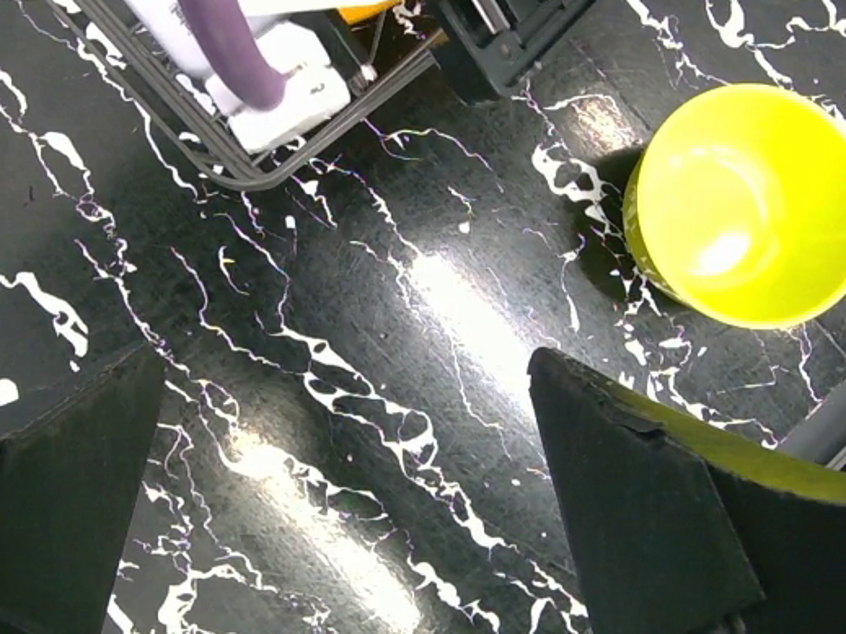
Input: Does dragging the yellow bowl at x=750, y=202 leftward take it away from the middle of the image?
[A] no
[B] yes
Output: A
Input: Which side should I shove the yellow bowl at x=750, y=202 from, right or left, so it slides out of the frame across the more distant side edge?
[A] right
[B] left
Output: A
